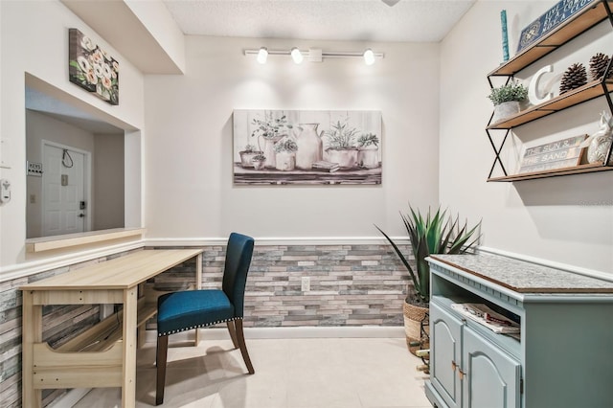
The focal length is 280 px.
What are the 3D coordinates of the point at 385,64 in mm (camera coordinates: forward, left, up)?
(2518, -713, 1258)

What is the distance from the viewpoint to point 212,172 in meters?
2.46

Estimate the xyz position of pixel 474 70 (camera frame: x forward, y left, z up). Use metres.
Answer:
(2.06, -1.24, 0.99)

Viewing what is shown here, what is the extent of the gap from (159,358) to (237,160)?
1533mm

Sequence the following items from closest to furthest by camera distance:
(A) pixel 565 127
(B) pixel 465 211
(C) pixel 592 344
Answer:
(C) pixel 592 344 < (A) pixel 565 127 < (B) pixel 465 211

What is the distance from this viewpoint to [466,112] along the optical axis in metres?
2.15

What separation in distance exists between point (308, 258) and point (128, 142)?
1.86m

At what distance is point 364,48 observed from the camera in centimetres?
251

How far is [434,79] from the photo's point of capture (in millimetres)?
2539

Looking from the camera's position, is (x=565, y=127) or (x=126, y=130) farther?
(x=126, y=130)

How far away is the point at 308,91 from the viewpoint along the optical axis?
8.18ft

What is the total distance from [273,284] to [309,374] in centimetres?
77

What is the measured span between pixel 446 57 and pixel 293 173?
1.68 m

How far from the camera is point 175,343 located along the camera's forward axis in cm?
236

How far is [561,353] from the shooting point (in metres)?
0.98

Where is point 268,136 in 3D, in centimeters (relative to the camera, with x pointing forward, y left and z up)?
(243, 33, 59)

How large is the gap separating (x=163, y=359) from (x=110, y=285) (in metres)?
0.61

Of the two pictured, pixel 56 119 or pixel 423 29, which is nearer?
pixel 423 29

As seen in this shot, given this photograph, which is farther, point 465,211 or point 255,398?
point 465,211

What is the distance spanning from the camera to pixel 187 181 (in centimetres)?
246

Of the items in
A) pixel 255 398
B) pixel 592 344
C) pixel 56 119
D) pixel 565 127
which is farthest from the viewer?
pixel 56 119

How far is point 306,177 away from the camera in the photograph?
2463mm

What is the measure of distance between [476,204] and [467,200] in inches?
4.3
